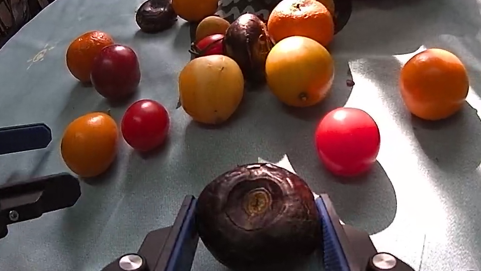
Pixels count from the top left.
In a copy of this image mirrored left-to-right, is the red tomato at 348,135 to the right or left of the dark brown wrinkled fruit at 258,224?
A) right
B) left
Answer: B) left
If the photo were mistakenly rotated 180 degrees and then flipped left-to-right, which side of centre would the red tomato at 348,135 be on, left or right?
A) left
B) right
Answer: B) right
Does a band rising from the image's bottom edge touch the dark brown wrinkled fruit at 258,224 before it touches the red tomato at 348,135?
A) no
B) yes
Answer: B) yes
